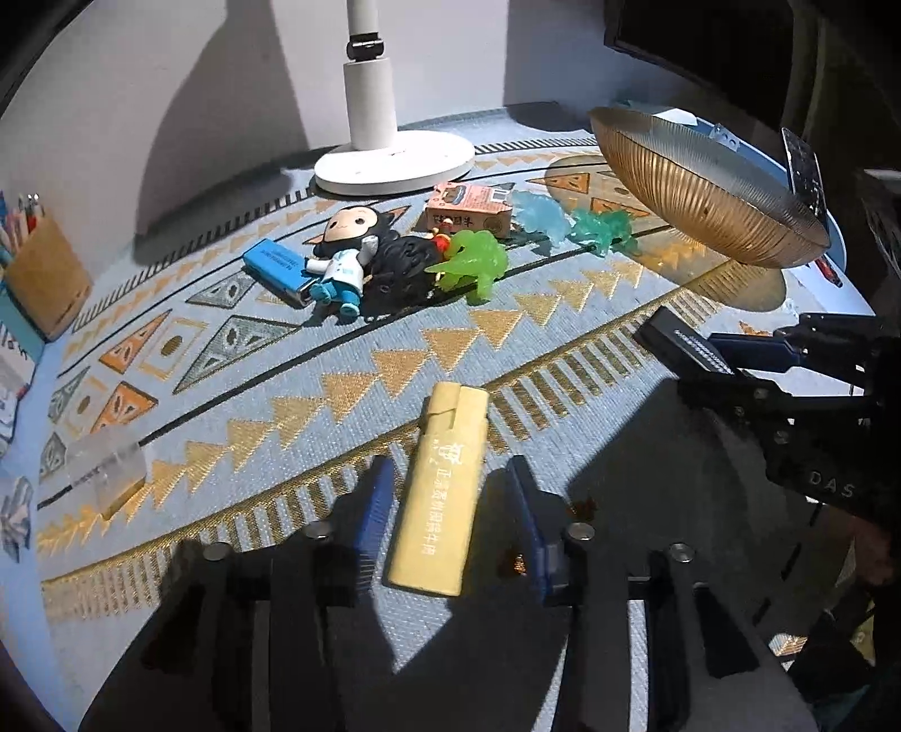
Viewed upside down, would the gold lighter look lower in the photo than the white desk lamp?
A) yes B) no
B

If a depth map placed the white desk lamp at the distance where the gold lighter really is, would the mapped distance for the white desk lamp be too high or too low?
A) too low B) too high
A

Which direction should the gold lighter be pushed, away from the camera or toward the camera, so it ends up the same distance from the lens as the white desk lamp?
A) toward the camera B) away from the camera
B

